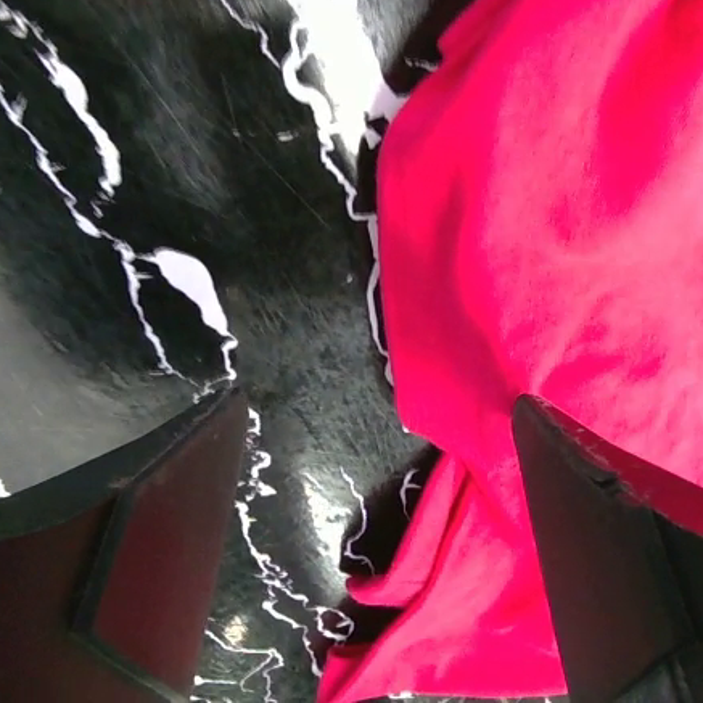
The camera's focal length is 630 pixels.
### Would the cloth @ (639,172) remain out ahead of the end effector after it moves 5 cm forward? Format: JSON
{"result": false}

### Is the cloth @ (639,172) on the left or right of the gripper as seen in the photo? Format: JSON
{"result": "right"}

